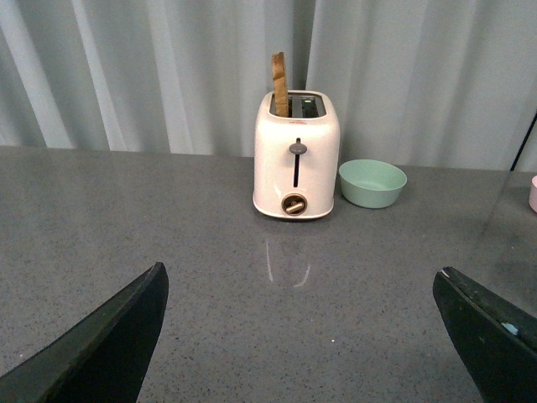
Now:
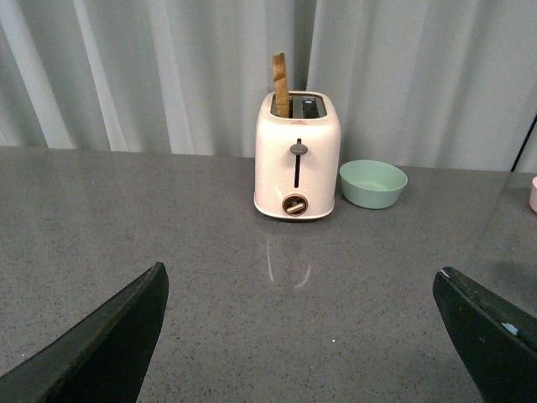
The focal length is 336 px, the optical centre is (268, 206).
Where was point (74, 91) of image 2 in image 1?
[72, 90]
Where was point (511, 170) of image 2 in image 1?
[510, 170]
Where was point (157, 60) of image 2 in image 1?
[156, 59]
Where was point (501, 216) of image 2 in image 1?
[500, 215]
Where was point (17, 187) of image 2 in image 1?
[15, 187]
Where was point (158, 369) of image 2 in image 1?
[156, 370]
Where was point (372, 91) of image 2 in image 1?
[372, 91]
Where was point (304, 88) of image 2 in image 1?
[304, 87]
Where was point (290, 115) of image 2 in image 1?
[289, 114]
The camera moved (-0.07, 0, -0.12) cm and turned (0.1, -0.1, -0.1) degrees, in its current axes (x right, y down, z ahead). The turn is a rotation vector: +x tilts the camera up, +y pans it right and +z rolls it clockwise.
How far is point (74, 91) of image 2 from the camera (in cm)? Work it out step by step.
Same point in image 1: (72, 90)
Lens distortion: small
Corrected for the turn = (72, 90) rotated by (-0.1, 0.1, 0.1) degrees = (73, 90)
Shift in x = 73 - 74 = -1 px, too small to triangulate
Estimated depth ≈ 74.4 cm
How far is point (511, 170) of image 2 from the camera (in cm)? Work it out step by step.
Same point in image 1: (510, 170)
Lens distortion: small
Corrected for the turn = (510, 170) rotated by (-0.1, 0.1, 0.1) degrees = (511, 171)
Shift in y = 171 - 170 = 1 px, too small to triangulate
Estimated depth ≈ 75.3 cm
